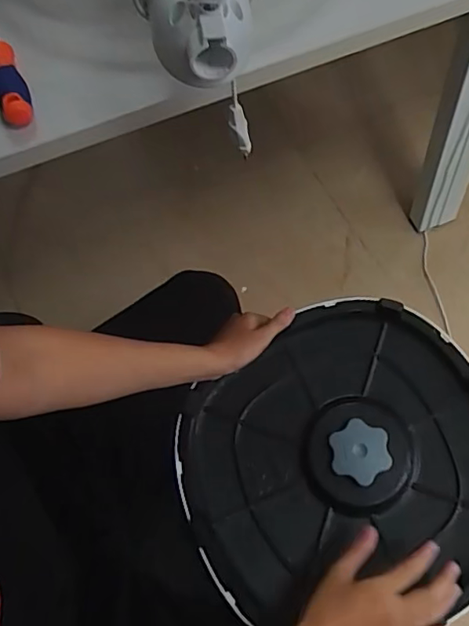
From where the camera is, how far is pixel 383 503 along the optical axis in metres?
0.682

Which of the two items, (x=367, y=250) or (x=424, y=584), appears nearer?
(x=424, y=584)

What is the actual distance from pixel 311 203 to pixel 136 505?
941mm

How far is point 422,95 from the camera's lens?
4.594 feet

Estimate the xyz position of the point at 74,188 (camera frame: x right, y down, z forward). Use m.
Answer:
(-0.401, -0.313, 1.408)

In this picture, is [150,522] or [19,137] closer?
[19,137]

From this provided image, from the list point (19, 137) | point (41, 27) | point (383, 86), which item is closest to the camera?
point (19, 137)

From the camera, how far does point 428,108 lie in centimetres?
143.7

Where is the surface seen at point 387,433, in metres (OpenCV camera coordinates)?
(0.192, 0.150, 0.694)

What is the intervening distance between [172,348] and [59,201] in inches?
36.20

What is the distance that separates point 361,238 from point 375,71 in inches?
15.52

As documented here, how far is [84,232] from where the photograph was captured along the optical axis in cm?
146.2

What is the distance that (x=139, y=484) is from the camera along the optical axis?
2.182 feet

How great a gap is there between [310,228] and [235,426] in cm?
78.9

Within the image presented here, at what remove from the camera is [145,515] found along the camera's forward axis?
0.649m

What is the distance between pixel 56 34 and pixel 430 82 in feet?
3.396

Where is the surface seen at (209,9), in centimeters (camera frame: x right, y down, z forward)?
(-1.6, -19.5, 35.1)

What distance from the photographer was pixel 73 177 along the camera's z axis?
1388 millimetres

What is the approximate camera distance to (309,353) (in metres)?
0.752

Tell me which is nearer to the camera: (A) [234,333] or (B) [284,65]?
(B) [284,65]

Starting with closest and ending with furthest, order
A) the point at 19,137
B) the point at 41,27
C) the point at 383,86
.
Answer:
the point at 19,137 < the point at 41,27 < the point at 383,86

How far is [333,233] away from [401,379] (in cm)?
72.7

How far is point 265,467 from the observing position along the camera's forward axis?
0.714 m
